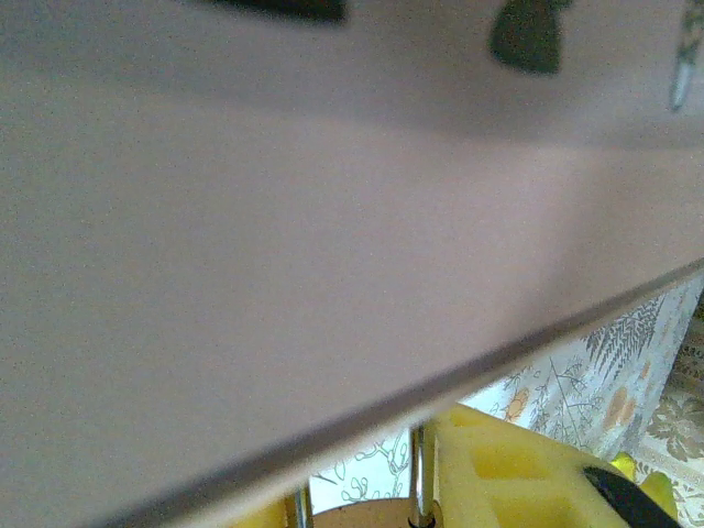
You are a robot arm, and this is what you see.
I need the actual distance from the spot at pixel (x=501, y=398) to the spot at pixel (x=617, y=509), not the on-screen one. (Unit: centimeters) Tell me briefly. About 16.9 cm.
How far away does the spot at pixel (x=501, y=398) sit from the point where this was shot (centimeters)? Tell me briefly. Around 21.5 cm.
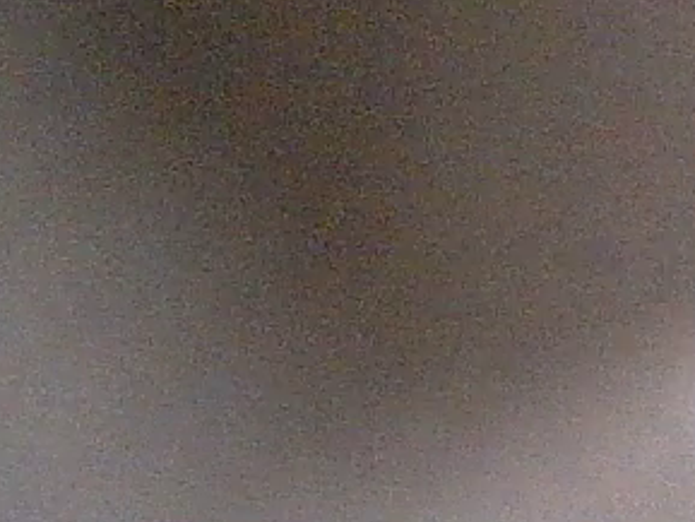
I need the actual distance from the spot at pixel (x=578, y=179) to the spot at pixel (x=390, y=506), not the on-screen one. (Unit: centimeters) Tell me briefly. About 4.7 cm.
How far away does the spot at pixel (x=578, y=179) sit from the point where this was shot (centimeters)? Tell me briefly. Around 12.0 cm.
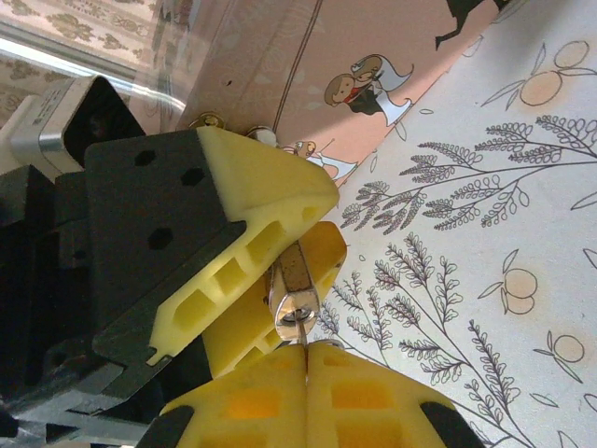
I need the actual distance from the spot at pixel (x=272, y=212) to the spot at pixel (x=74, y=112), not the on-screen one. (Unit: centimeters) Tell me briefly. About 9.3 cm.
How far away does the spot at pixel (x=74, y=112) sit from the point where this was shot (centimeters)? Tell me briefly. Around 12.8 cm.
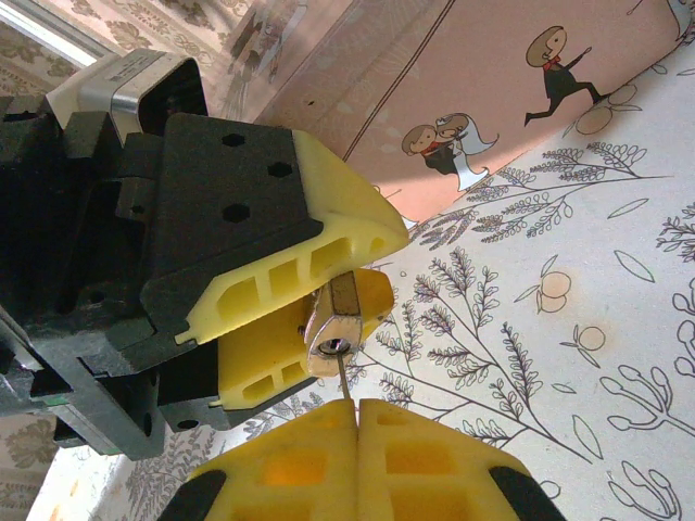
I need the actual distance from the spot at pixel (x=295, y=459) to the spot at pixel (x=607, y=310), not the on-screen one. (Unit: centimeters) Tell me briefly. About 9.4 cm.
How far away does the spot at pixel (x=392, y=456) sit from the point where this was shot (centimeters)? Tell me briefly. Around 7.0 cm.
